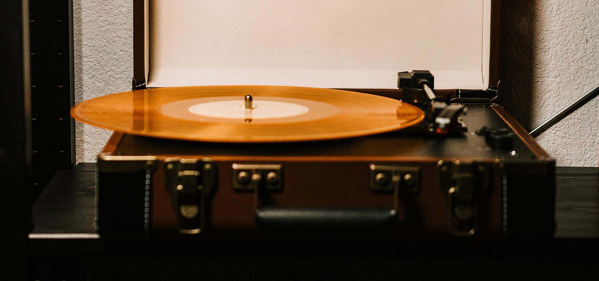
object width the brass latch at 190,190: 34 millimetres
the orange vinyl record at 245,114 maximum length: 294 millimetres
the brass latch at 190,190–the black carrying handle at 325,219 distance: 99 millimetres
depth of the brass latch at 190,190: 658 millimetres
